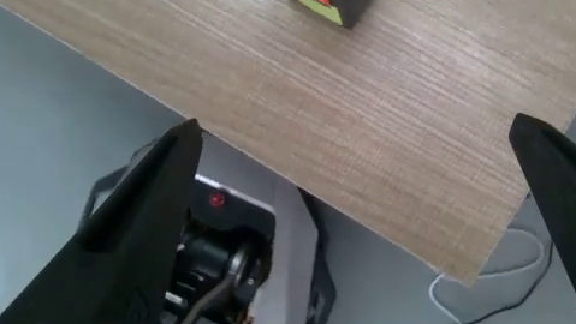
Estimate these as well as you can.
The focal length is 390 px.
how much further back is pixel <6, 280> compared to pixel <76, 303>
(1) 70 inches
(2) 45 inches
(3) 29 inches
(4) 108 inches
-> (2)
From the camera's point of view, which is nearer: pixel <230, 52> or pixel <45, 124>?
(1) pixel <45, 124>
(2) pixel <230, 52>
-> (2)
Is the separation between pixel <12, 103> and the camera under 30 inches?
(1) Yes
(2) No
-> (2)
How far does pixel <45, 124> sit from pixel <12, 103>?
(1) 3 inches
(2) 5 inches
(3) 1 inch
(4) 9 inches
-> (2)
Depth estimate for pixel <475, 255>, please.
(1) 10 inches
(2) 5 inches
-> (1)
